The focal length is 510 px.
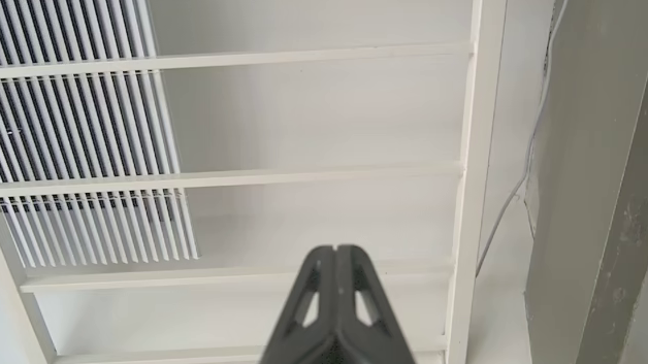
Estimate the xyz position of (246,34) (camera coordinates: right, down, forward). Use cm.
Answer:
(-13.7, -26.4, 92.1)

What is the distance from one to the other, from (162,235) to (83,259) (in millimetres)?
160

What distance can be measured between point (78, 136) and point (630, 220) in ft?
2.700

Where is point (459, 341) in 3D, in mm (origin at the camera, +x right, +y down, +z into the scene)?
(259, 301, 940)

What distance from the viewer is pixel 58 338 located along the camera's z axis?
98.3 centimetres

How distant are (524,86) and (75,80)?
2.493 ft

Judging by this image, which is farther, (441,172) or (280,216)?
(280,216)

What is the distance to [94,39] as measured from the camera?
2.442 ft

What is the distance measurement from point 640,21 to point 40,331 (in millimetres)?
1057

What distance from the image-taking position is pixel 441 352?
0.983 meters

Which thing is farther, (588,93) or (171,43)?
(171,43)

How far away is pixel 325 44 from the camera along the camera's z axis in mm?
930

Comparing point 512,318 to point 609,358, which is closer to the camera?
point 609,358

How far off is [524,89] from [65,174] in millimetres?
816

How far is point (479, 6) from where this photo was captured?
2.283 ft

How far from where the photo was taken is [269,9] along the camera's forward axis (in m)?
0.905

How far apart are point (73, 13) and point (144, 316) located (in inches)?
22.76

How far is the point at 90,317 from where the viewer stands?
3.279 ft

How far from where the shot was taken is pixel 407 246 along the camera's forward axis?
3.589ft

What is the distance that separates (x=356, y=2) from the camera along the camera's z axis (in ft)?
2.962

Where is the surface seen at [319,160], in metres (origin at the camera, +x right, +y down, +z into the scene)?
(-0.007, -0.044, 1.019)
